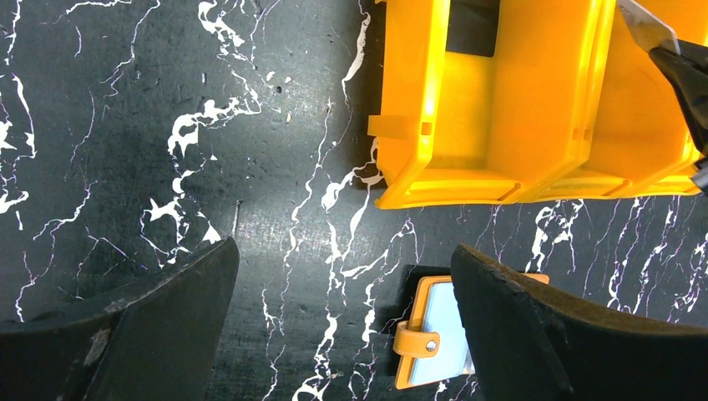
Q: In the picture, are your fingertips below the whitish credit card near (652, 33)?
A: Yes.
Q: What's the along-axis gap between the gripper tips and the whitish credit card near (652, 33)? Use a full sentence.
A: The remaining forward travel before the fingers are even with the whitish credit card near (652, 33) is 15.9 cm.
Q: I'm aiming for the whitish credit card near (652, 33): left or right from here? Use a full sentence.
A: With respect to the fingers, the whitish credit card near (652, 33) is located on the right.
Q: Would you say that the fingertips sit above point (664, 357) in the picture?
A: Yes.
